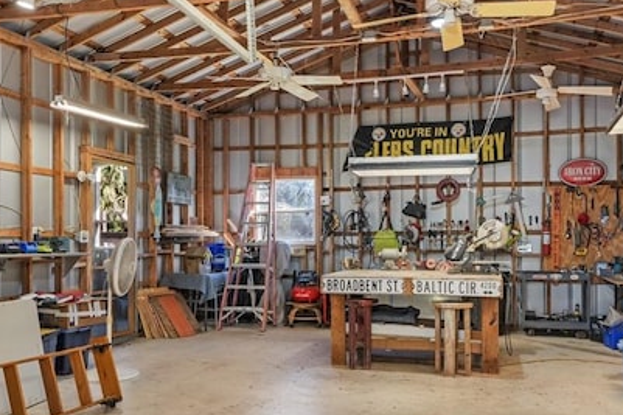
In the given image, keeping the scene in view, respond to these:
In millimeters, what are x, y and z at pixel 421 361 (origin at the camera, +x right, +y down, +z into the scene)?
(1308, 1824, 6522)

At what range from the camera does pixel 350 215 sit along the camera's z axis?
31.8 feet

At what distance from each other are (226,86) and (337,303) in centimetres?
442

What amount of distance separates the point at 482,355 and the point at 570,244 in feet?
12.3

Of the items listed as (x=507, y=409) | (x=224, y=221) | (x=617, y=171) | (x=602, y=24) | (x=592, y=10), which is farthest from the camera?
(x=224, y=221)

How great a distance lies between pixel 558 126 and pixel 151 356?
705 centimetres

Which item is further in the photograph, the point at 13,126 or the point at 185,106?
the point at 185,106

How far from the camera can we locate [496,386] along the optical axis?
5384 mm

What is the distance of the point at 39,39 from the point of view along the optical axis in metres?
6.89

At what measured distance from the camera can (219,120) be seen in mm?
10740

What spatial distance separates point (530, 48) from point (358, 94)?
2925 mm

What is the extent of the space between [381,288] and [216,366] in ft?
6.84

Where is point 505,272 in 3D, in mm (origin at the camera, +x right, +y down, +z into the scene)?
(3037, 1025, 8658)

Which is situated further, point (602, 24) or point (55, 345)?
point (602, 24)

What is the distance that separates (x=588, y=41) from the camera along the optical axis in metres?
8.07

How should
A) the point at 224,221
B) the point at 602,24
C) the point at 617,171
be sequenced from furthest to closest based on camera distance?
the point at 224,221 → the point at 617,171 → the point at 602,24

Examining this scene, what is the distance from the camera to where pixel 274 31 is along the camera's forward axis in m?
8.91

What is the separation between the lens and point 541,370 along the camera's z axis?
602cm

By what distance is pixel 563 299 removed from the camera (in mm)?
8706

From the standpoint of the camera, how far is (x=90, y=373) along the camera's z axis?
5.89 m

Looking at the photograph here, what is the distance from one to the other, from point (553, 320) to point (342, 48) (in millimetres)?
5577

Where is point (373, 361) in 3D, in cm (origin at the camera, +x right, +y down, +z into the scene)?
(74, 182, 652)

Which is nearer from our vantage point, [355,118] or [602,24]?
[602,24]
